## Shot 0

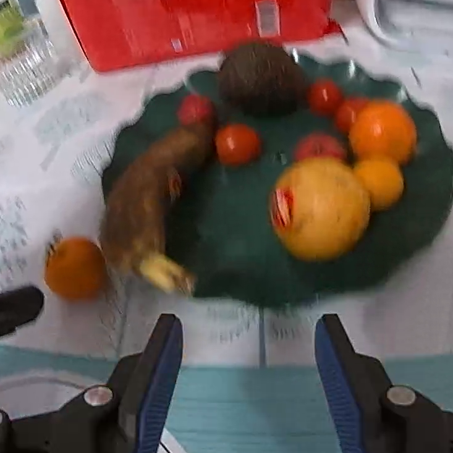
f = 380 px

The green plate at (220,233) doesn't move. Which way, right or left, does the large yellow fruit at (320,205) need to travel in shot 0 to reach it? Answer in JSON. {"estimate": "left"}
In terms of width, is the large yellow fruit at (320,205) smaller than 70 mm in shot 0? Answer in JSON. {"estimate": true}
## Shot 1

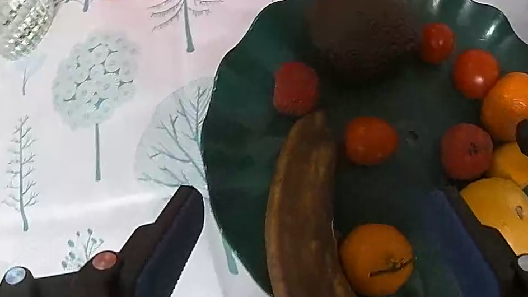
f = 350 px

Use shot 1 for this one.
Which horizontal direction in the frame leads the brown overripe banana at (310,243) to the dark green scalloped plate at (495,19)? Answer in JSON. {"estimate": "right"}
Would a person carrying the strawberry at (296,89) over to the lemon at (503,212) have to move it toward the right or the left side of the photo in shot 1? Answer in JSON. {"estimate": "right"}
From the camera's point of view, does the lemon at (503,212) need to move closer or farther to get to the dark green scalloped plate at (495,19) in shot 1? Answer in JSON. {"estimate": "farther"}
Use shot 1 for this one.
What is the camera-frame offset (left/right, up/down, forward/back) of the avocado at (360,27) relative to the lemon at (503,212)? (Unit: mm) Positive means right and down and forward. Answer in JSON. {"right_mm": -68, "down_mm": -96, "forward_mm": 40}
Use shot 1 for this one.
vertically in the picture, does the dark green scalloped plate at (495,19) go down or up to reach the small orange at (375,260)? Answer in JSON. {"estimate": "down"}
